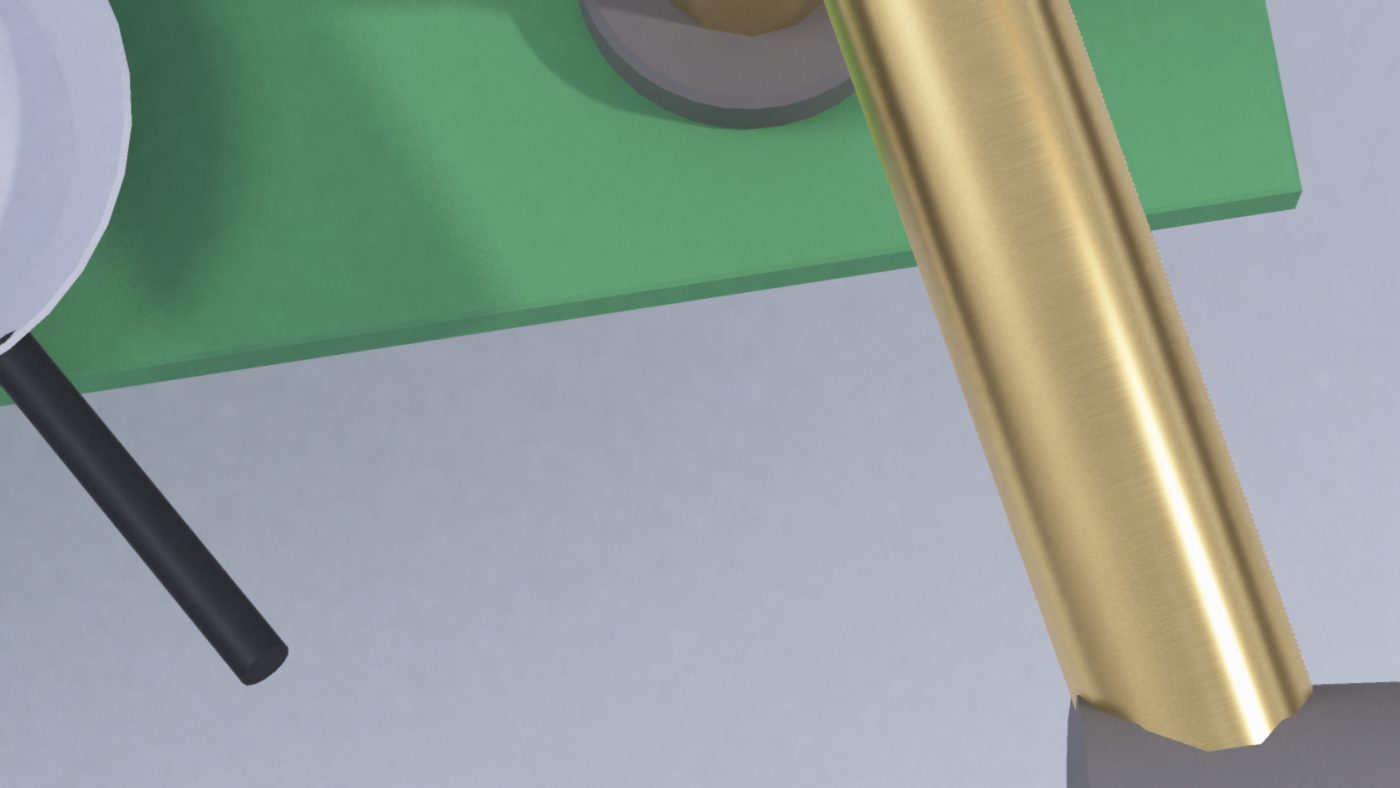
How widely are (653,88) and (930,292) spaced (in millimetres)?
285

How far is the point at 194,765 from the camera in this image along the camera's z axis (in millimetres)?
2818

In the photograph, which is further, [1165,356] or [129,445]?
[129,445]

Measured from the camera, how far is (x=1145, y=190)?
2.089m

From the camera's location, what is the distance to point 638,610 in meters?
2.840

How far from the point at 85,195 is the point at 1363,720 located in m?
0.576

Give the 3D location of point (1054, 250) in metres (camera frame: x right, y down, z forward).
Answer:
(0.121, -0.049, 1.788)

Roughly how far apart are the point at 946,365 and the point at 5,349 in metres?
0.940

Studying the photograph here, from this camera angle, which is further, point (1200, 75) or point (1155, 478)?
point (1200, 75)

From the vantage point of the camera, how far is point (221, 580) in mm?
1980

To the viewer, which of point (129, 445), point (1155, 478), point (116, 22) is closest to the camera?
point (1155, 478)

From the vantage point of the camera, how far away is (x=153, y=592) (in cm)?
284.1

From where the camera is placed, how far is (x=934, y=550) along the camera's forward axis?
2848mm

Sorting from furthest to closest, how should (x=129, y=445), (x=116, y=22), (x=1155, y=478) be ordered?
(x=129, y=445), (x=116, y=22), (x=1155, y=478)

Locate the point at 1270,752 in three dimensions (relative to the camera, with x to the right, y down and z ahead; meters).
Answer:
(0.195, 0.122, 1.784)

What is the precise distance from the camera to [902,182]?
5.946 ft

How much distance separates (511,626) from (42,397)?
0.845 m

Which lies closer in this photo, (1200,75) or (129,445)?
(1200,75)

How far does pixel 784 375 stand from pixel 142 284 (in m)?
0.839

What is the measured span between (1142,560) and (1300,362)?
110.6cm

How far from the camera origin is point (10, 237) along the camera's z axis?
2078 millimetres

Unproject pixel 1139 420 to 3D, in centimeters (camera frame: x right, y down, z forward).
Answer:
(15.0, 0.9, 178.8)

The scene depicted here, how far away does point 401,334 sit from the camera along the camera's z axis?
208.5 centimetres
